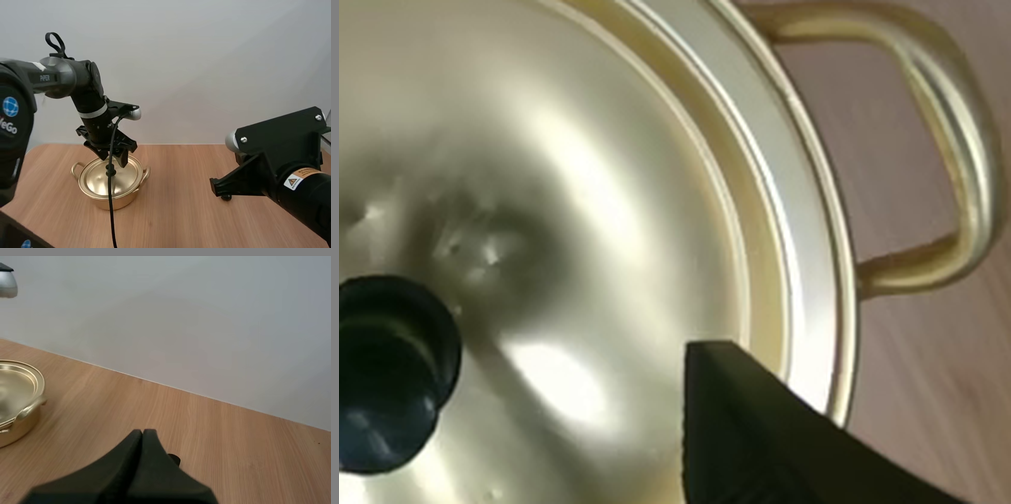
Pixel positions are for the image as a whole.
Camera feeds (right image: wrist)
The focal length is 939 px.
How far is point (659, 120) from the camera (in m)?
0.169
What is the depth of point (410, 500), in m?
0.168
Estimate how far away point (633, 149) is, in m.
0.168
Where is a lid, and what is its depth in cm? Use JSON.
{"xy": [496, 118], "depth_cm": 16.5}
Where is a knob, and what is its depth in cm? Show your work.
Location: (375, 375)
Opposite edges: (342, 470), (406, 279)
Apparent size = √((406 - 342)² + (470 - 279)²) = 201 px
Real size ≈ 3.2 cm
Depth = focal length · real size / apparent size = 939 · 3.2 / 201 = 14.9 cm
